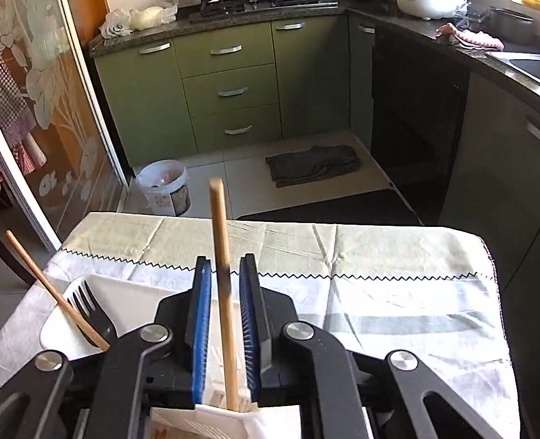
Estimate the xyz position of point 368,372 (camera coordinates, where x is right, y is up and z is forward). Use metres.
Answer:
(0.026, -0.040, 0.079)

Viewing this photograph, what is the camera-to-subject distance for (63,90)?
1066 millimetres

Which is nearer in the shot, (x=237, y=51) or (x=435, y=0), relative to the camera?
(x=435, y=0)

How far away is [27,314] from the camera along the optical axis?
351 mm

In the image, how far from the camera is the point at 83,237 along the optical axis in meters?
0.458

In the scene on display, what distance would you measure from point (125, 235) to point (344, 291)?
310 mm

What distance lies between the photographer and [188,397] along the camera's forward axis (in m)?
0.067

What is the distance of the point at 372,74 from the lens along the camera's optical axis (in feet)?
4.503

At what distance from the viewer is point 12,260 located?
1.121 metres

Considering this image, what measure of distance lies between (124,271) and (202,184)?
1370mm

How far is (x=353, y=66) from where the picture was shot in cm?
156.3

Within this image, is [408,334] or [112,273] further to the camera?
[112,273]

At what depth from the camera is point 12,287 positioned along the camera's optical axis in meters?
1.258

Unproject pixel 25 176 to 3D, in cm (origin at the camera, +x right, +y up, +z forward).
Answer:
(-69.8, 11.2, 78.2)

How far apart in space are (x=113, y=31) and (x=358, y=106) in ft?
4.412

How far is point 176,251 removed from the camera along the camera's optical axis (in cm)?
43.0

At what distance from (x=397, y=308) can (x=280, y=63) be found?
4.827 feet

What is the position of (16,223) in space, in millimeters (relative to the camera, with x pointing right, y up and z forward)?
(-1490, -59, 1601)

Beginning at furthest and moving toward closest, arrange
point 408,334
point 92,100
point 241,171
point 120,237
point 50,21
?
1. point 241,171
2. point 92,100
3. point 50,21
4. point 120,237
5. point 408,334

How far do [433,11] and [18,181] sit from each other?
1.566m

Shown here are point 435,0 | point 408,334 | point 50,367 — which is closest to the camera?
point 50,367

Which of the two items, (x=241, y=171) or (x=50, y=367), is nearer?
(x=50, y=367)

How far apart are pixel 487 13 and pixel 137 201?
1867 millimetres
